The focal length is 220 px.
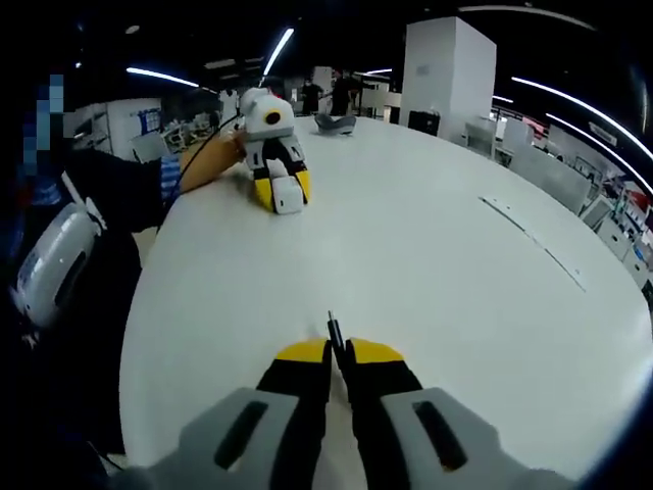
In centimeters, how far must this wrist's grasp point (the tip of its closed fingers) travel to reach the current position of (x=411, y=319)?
5.8

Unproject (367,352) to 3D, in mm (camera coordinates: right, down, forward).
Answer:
(15, 52, 96)

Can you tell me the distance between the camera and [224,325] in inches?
5.68

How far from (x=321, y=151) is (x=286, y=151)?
260 millimetres

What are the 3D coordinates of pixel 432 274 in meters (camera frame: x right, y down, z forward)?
(0.095, 0.028, 0.200)

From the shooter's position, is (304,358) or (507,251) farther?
(507,251)

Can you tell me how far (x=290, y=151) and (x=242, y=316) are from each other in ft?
0.849

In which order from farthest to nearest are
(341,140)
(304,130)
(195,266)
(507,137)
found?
(507,137), (304,130), (341,140), (195,266)

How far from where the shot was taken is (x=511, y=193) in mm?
445

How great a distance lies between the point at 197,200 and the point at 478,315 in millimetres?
426

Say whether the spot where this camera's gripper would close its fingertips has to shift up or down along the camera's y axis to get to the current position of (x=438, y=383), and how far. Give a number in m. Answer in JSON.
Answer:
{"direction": "down", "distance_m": 0.039}

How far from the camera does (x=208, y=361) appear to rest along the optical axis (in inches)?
4.63

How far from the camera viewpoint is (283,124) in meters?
0.284

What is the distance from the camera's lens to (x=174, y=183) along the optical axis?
0.305 meters

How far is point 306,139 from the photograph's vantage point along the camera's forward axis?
698mm

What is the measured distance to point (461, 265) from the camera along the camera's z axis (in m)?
0.210

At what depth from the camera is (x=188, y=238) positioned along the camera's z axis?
22.8 cm

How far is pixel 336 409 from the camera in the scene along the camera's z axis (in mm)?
103

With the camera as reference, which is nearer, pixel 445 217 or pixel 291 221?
pixel 291 221

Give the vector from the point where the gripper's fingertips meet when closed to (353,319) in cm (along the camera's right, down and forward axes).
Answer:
(0.1, 0.1, 3.2)

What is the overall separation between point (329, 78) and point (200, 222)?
6.967 m

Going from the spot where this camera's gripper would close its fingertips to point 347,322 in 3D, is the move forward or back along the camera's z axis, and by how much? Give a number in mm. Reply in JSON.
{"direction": "forward", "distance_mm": 29}

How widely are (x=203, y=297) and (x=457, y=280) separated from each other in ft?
0.803

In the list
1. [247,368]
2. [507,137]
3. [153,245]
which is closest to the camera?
[247,368]

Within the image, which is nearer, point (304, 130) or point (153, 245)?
point (153, 245)

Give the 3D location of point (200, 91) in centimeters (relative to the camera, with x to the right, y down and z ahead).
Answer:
(-379.8, -429.1, 385.4)

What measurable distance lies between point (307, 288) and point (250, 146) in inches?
9.78
